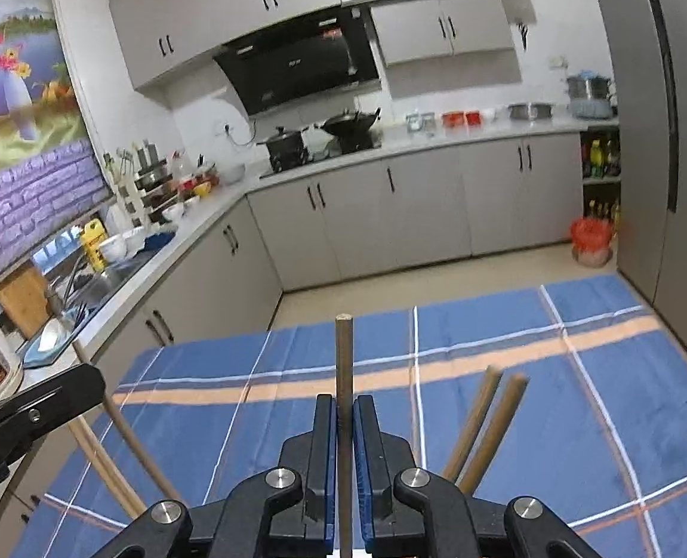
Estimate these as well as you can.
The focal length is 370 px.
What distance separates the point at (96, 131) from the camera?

About 1.51 m.

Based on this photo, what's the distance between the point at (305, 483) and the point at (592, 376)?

About 0.36 m.

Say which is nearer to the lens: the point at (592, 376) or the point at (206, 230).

The point at (592, 376).

